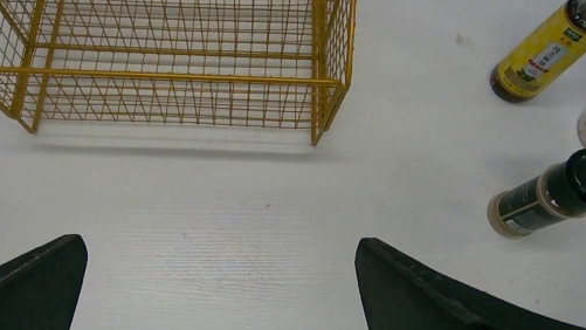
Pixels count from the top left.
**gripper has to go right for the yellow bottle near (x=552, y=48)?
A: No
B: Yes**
B

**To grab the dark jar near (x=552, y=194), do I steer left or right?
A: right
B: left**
A

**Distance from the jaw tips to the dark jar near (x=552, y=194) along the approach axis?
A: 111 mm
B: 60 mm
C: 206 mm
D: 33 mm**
A

